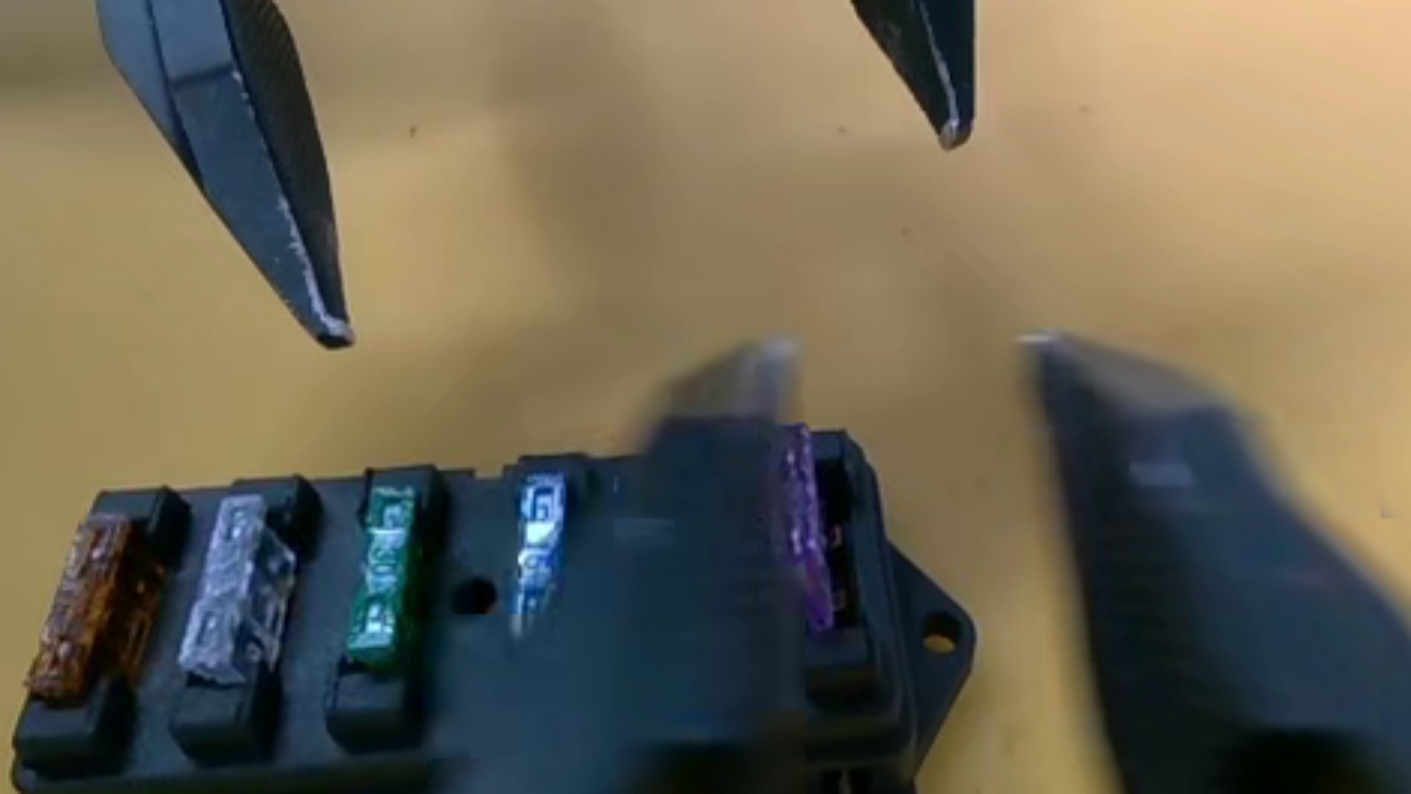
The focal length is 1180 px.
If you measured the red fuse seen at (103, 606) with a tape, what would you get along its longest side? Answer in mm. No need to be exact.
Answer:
18
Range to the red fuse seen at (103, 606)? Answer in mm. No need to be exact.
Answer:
115
